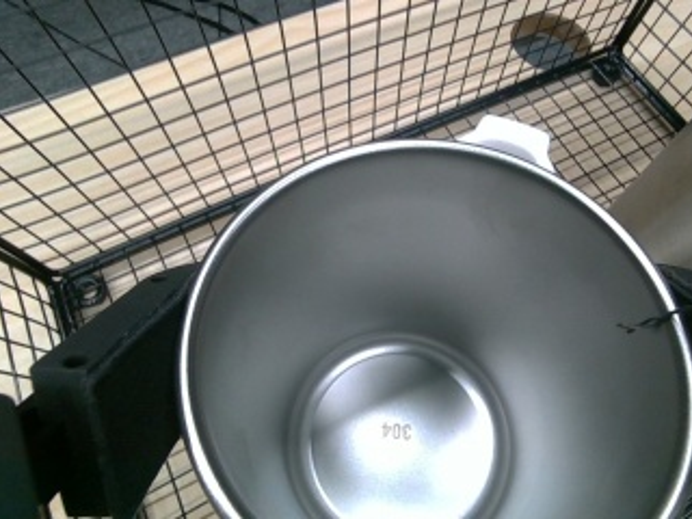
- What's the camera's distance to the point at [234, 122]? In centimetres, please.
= 19.2
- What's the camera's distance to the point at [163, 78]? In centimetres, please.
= 26.8
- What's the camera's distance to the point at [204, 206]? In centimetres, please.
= 23.3
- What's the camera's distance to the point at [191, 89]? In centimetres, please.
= 26.4
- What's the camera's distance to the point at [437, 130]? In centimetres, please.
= 24.3
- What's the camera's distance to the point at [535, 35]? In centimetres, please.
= 27.1
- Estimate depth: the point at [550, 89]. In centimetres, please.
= 25.4
